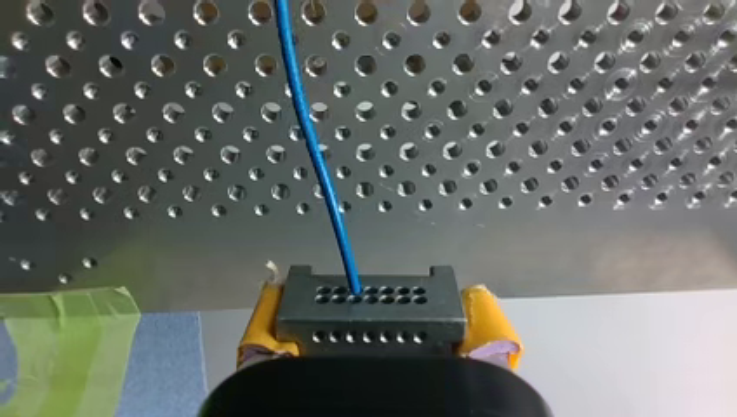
How distant is the spot at column 122, row 32 from the spot at column 494, row 188, in millimeters? Number only.
=> 174
How far is the spot at column 664, row 207 from the spot at column 155, row 285, in millimeters? Number only.
=> 269
Which object has the greater depth, the spot at column 188, row 292 or the spot at column 54, row 209?
=> spot at column 188, row 292
Find the real distance, not the image one, between the spot at column 188, row 292 and the spot at column 54, row 209. Measure in millimeters. Number only.
=> 76
